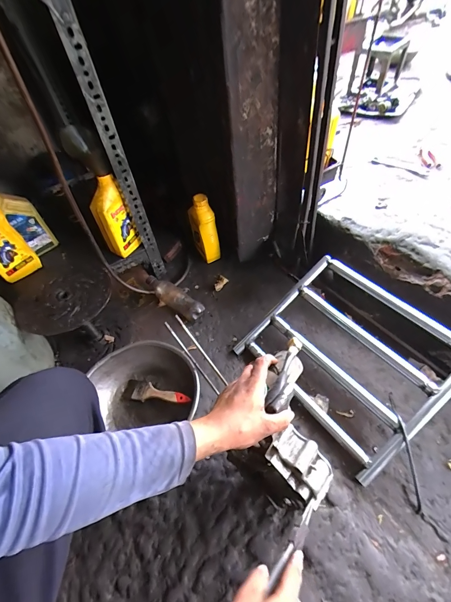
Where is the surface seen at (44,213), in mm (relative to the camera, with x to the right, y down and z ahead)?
(-612, -297, 988)

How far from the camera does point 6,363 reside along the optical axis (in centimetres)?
61.1

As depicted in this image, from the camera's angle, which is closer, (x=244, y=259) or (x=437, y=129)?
(x=244, y=259)

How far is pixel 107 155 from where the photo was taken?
2.134ft

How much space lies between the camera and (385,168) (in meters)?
1.018

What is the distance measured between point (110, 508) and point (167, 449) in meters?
0.077

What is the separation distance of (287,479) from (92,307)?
51.9cm

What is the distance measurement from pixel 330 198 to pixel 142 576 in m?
1.028

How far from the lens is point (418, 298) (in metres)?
0.737

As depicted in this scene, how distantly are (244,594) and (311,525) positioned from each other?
0.961 feet

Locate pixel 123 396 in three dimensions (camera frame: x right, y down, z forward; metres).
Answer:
(-0.257, 0.240, 0.734)

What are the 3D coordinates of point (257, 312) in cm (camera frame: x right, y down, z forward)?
(9.7, 3.5, 88.1)

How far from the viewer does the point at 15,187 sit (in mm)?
991

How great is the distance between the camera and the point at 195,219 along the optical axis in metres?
0.862

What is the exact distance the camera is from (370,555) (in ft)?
1.730

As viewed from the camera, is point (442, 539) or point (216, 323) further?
point (216, 323)

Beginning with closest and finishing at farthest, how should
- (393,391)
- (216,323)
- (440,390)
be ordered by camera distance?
(440,390), (393,391), (216,323)

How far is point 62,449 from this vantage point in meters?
0.296

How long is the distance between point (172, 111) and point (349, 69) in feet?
3.732

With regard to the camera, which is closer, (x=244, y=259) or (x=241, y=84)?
(x=241, y=84)

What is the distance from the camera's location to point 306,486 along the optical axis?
18.11 inches

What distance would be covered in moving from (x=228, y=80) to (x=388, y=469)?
2.791 ft

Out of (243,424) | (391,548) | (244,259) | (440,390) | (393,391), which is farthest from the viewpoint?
(244,259)
